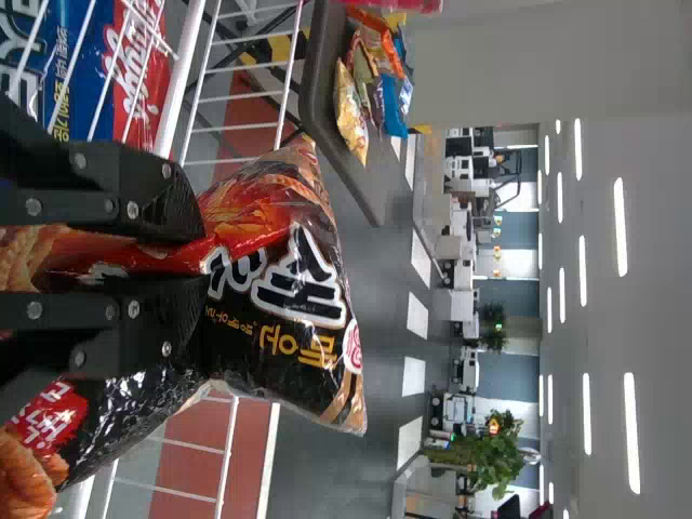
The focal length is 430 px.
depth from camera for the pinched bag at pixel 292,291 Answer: 17.2 cm
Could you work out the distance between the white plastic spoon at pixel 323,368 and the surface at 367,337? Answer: I don't see a white plastic spoon.
